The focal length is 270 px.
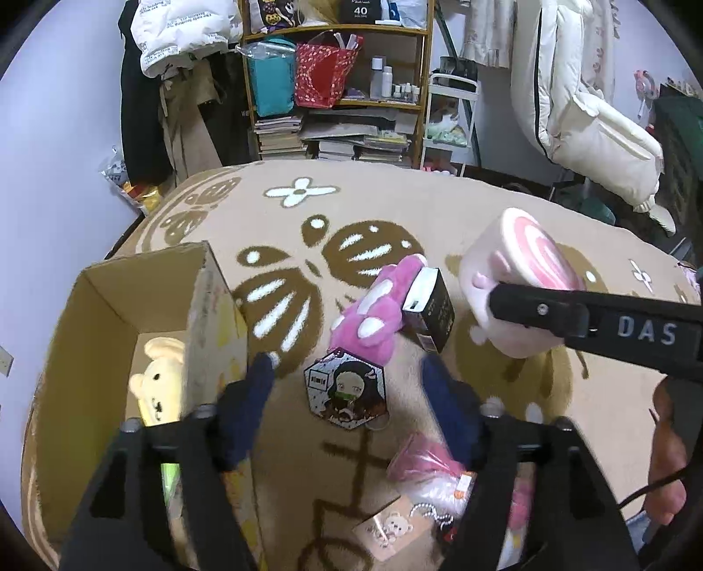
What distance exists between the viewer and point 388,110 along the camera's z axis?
3.016 feet

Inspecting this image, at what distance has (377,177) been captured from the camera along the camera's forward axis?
437 mm

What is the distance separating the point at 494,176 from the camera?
48.50 inches

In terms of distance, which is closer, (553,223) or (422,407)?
(422,407)

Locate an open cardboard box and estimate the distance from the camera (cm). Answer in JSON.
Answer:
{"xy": [132, 308], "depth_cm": 20.0}

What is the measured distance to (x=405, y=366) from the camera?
9.10 inches

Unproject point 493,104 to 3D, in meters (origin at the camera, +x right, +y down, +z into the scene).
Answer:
(0.703, -0.882, 0.946)

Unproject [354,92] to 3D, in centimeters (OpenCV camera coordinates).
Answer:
(2.8, -78.3, 89.1)

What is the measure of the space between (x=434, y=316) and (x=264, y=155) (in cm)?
107.1

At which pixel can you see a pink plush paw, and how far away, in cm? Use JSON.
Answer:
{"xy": [374, 316], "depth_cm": 19.6}

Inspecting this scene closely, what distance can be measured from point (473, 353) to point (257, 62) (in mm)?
1044

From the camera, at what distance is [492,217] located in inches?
14.73

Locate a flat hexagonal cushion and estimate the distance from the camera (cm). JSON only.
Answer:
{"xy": [346, 389], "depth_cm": 19.5}

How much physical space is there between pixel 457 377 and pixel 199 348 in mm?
210

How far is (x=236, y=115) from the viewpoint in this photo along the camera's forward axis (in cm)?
93.3

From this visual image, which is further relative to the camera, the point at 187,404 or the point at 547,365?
the point at 547,365

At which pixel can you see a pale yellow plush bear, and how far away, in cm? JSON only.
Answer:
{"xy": [156, 387], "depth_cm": 15.5}

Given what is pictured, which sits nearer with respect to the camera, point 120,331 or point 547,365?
point 120,331

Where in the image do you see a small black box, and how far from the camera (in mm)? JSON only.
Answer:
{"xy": [431, 312], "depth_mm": 201}

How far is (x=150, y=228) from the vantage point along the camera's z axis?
1.258ft

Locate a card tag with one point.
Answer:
(387,527)

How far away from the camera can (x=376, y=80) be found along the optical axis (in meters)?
0.839

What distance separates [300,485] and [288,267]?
8.68 inches
